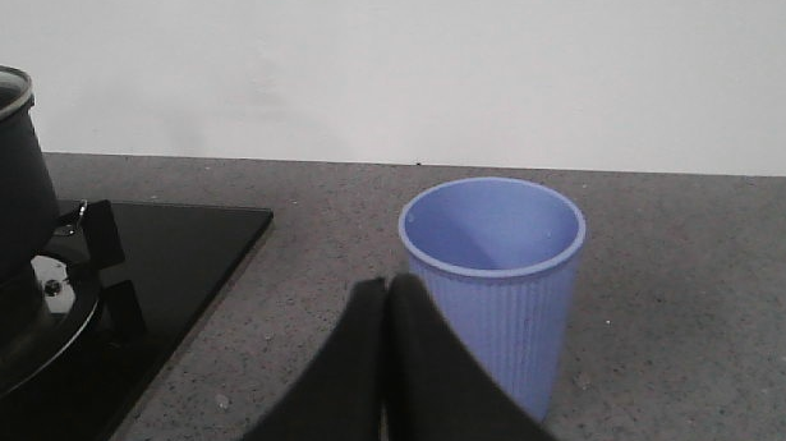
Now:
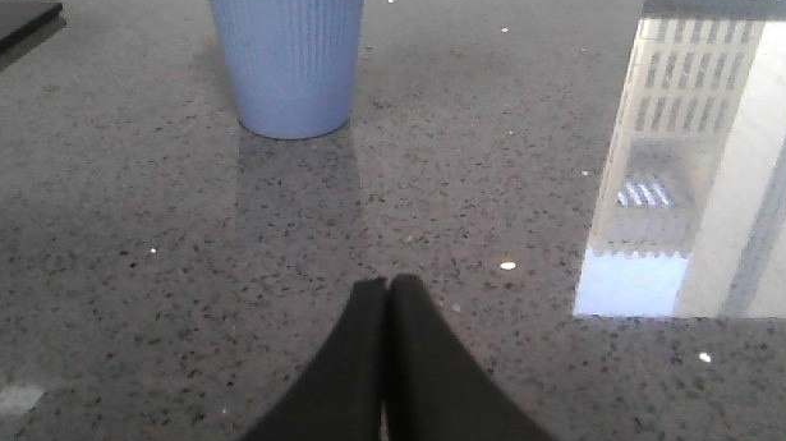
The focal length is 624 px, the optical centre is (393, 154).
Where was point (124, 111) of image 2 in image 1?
hidden
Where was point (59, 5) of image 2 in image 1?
[270, 215]
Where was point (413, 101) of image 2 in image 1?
[614, 380]
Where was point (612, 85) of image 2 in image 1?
out of view
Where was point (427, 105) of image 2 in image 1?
[631, 389]
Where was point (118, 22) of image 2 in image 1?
[319, 233]
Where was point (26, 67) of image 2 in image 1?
[245, 301]
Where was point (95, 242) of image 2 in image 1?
out of view
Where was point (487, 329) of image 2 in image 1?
out of view
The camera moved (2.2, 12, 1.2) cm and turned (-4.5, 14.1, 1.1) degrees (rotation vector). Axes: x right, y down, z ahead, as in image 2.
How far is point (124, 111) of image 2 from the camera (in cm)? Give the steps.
In image 1: hidden, so can't triangulate
Depth ≈ 32.6 cm
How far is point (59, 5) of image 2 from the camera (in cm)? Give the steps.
In image 1: (270, 215)
Lens distortion: small
With the camera's turn undone = (270, 215) rotated by (4.5, -14.1, -1.1) degrees = (101, 173)
Shift in y = 173 - 5 = 168 px
Pixels from centre = 173 - 154 = 19 px
Depth = (focal length * move down - pixels from centre * move ahead) / shift = (624 * 12 - 19 * 1.2) / 168 = (7488 - 22.8) / 168 = 7465.2 / 168 = 44.4 cm
